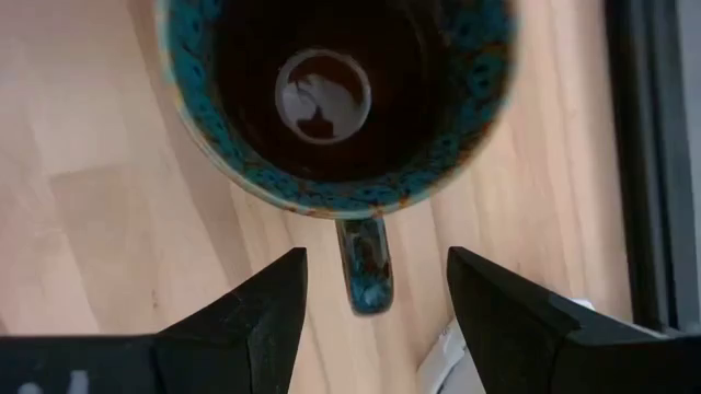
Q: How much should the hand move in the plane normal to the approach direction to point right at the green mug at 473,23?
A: 3.0cm right, then 6.9cm up.
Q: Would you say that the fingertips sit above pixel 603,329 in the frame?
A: Yes.
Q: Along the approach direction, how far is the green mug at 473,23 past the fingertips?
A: 3.0cm.
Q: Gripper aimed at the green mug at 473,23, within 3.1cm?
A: No.
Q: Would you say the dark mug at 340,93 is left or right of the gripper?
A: Left.
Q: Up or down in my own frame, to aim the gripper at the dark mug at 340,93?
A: Up.
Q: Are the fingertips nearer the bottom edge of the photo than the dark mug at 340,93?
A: Yes.
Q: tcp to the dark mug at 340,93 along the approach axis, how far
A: 11.1cm.
